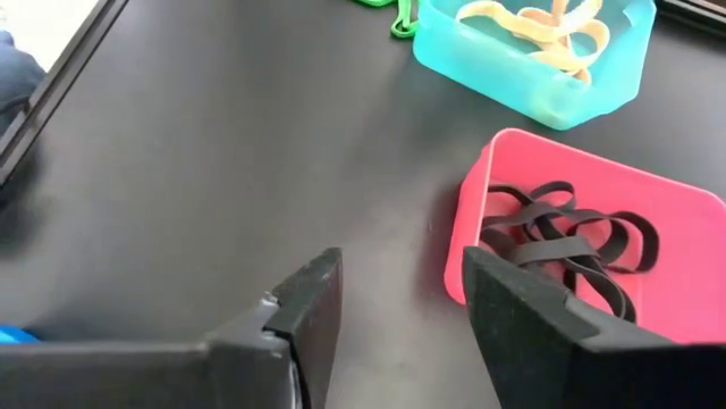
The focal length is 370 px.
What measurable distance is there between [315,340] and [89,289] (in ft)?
0.825

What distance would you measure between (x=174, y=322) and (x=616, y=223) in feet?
1.144

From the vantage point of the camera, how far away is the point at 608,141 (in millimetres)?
355

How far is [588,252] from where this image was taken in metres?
0.270

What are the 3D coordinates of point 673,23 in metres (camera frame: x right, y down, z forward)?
(0.358, -0.207, 0.417)

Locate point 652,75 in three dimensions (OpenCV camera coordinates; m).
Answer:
(0.313, -0.137, 0.389)

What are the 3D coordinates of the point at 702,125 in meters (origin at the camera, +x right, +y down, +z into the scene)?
(0.356, -0.082, 0.379)

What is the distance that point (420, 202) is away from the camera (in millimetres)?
306

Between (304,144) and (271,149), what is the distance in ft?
0.089

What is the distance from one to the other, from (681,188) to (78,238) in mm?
437

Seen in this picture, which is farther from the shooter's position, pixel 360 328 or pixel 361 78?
pixel 361 78

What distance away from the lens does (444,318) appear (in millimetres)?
281

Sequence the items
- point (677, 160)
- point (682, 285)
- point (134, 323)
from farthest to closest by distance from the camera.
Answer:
point (677, 160) > point (682, 285) > point (134, 323)

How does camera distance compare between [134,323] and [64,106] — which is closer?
[134,323]

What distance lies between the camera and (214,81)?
1.023 ft

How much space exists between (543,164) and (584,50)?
18.0 centimetres

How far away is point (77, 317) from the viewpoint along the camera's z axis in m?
0.245

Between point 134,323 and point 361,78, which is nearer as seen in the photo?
point 134,323

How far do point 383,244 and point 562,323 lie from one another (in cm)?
22.9

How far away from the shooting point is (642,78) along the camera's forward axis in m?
0.386

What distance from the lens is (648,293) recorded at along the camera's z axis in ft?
0.978

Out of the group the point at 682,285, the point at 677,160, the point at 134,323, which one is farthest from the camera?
the point at 677,160

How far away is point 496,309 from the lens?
82 millimetres
